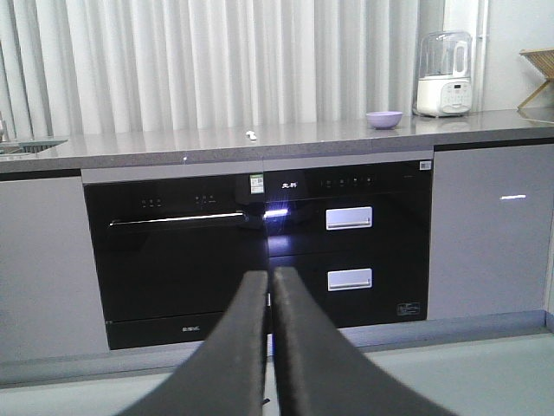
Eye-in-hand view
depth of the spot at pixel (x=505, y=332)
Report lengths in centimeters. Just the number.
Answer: 173.7
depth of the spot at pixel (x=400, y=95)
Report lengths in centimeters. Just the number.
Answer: 206.5
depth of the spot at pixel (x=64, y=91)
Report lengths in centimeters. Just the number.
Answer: 193.1
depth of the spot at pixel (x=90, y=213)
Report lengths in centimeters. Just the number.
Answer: 139.3
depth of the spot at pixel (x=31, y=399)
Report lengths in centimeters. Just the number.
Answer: 147.2
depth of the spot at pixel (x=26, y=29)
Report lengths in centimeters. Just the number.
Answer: 183.3
